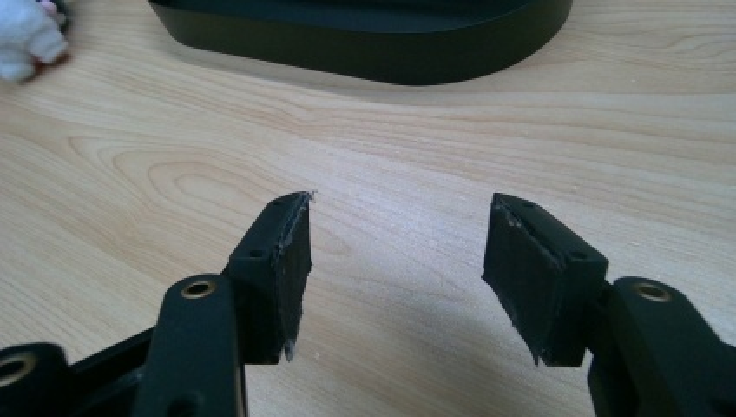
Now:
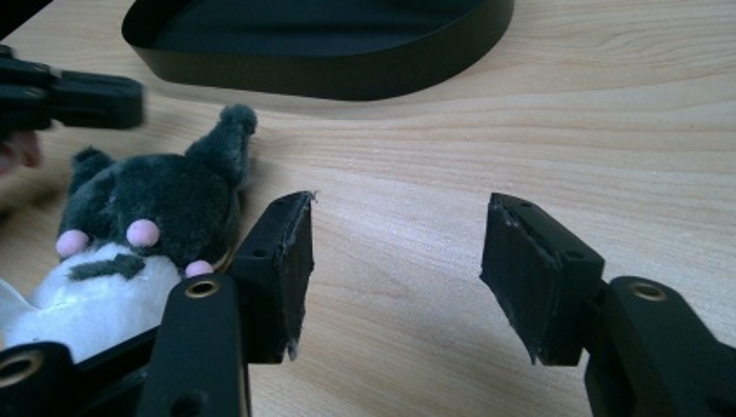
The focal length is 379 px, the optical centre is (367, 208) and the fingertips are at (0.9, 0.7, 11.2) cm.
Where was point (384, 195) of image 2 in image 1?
[436, 189]
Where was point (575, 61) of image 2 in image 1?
[642, 62]
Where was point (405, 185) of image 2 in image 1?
[458, 179]
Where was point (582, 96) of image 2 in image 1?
[650, 100]
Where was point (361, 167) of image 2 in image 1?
[409, 156]
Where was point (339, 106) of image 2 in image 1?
[382, 89]
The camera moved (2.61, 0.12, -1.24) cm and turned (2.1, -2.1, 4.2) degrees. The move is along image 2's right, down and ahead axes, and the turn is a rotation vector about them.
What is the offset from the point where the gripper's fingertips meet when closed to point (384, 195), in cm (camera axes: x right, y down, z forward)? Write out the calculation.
In image 1: (436, 189)
Lens distortion: small
Without the rotation = (436, 189) rotated by (-2.1, 2.1, -4.2) degrees = (449, 197)
Disparity in x = 449 - 384 = 65 px
Pixels from centre = 449 - 367 = 82 px
Depth = (focal length · move right - pixels from centre · move ahead) / disparity = (379 · 2.61 - 82 · (-1.24)) / 65 = (989.19 - (-101.68)) / 65 = 1090.87 / 65 = 16.8 cm
Right of the camera = (x - centre x) · depth / focal length = (384 - 367) · 16.8 / 379 = 0.8 cm
Down from the camera = (y - centre y) · depth / focal length = (195 - 208) · 16.8 / 379 = -0.6 cm
From the fingertips = (right, down, depth) - fingertips = (0.8, -0.6, 16.8) - (0.9, 0.7, 11.2) = (-0.1, -1.3, 5.6) cm
If I closed now, would that point be between the fingertips? no
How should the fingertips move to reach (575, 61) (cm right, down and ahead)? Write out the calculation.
In image 1: (642, 62)
Lens distortion: small
Without the rotation = (642, 62) rotated by (-2.1, 2.1, -4.2) degrees = (648, 54)
Disparity in x = 648 - 575 = 73 px
Pixels from centre = 648 - 367 = 281 px
Depth = (focal length · move right - pixels from centre · move ahead) / disparity = (379 · 2.61 - 281 · (-1.24)) / 73 = (989.19 - (-348.44)) / 73 = 1337.63 / 73 = 18.3 cm
Right of the camera = (x - centre x) · depth / focal length = (575 - 367) · 18.3 / 379 = 10.0 cm
Down from the camera = (y - centre y) · depth / focal length = (61 - 208) · 18.3 / 379 = -7.1 cm
From the fingertips = (right, down, depth) - fingertips = (10.0, -7.1, 18.3) - (0.9, 0.7, 11.2) = (9.1, -7.8, 7.1) cm
If I closed now, would that point be between the fingertips? no
